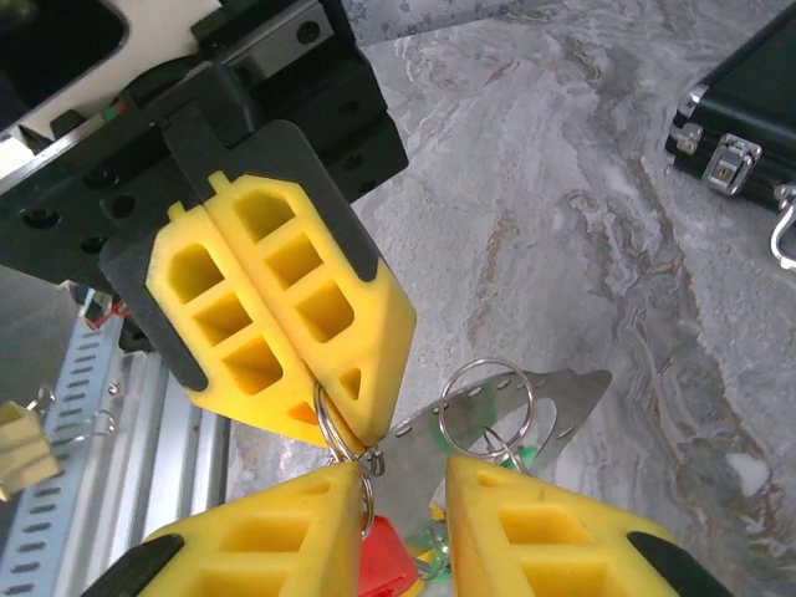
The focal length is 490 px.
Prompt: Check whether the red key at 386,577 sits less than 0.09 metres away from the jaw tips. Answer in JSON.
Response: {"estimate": true}

